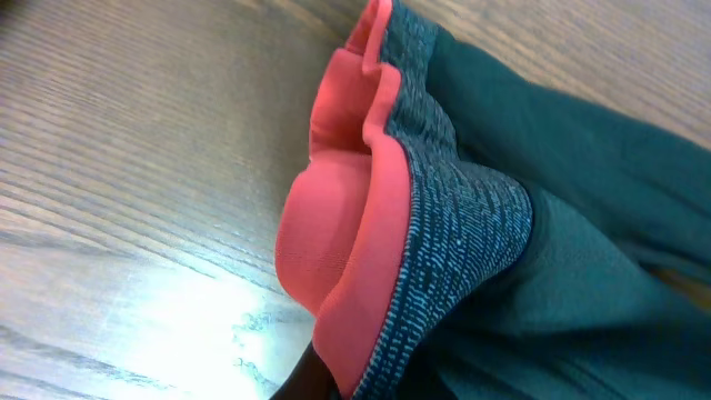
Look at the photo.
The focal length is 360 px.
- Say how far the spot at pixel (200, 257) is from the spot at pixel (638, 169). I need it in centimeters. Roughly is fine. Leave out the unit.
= 35
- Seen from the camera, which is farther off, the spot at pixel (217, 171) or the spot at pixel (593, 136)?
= spot at pixel (593, 136)
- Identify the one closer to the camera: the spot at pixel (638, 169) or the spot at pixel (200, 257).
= spot at pixel (200, 257)
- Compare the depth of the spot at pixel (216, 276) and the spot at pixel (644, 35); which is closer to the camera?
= spot at pixel (216, 276)
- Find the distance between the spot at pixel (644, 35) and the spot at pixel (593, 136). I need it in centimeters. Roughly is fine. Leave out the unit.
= 11
